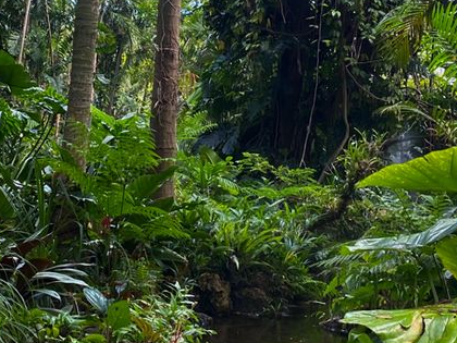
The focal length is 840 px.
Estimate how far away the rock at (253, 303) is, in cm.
741.8
